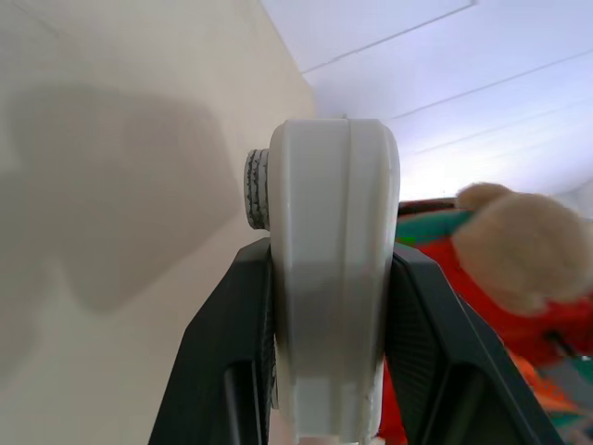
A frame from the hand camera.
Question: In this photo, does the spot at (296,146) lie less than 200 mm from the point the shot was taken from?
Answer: yes

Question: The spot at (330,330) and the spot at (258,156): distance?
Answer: 45 mm

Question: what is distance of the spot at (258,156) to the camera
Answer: 91 mm

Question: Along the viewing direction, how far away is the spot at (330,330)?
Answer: 81 mm

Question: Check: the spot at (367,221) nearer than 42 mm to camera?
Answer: no

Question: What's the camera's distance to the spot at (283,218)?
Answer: 76 mm

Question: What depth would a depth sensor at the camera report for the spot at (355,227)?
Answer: 75 mm

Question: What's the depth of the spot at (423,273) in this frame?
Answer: 74 mm

